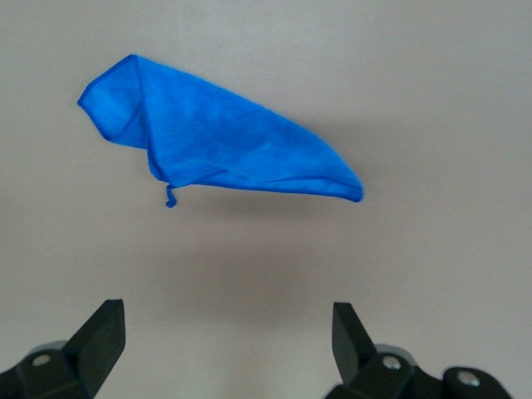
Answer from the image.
<question>Along the gripper's forward direction, how far do the fingertips have left to the towel at (212, 143)? Report lengths in centimetres. Round it.</question>
<answer>30 cm</answer>
<question>Whether the towel at (212, 143) is to the gripper's right. Return a boolean.</question>
<answer>false</answer>
<question>The towel at (212, 143): how far above or below the gripper axis, as the wrist camera sees it? Report lengths in centimetres. Round it.</question>
<answer>up by 7 cm</answer>
